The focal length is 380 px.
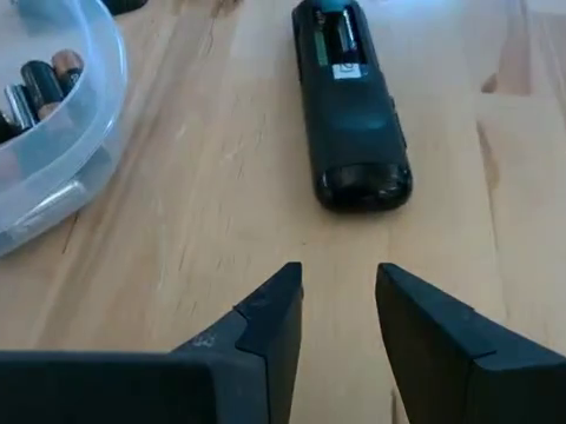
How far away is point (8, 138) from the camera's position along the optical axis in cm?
16.0

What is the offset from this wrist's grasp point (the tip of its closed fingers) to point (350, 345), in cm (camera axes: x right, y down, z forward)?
(1.1, 2.8, 2.5)

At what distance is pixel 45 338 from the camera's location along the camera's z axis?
0.139 metres

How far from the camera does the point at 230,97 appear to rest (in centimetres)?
19.5

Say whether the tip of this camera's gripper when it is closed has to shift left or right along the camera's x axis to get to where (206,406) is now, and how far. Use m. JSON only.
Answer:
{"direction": "left", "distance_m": 0.021}

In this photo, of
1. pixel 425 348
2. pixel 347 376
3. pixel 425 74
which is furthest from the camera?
pixel 425 74

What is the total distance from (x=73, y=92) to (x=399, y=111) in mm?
141

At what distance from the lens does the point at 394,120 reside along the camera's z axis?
16.5 cm

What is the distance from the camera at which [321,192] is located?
15.4 centimetres

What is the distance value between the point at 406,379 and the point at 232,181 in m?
0.118

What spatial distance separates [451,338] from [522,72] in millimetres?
196

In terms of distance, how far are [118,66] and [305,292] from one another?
112 millimetres

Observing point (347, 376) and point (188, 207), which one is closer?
point (347, 376)

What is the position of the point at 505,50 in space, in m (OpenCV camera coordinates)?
(0.125, -0.091, 0.209)

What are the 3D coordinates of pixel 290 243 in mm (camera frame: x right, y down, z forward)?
(3, 13, 154)

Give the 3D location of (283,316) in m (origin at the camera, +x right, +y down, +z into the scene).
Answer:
(0.000, 0.020, 0.073)

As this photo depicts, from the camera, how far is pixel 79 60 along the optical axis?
0.188 meters

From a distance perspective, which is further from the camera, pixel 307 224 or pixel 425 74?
pixel 425 74

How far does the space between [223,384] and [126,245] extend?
0.131m

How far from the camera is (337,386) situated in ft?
0.420

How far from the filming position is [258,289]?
0.086m

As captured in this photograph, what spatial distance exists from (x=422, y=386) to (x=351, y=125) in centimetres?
11.8

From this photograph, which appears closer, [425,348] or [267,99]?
[425,348]

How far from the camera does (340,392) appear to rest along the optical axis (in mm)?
127

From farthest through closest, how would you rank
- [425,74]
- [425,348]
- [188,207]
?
[425,74] > [188,207] > [425,348]

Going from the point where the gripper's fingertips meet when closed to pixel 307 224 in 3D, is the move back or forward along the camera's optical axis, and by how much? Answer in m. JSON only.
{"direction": "forward", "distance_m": 0.049}

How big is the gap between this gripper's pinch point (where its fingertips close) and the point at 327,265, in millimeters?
40
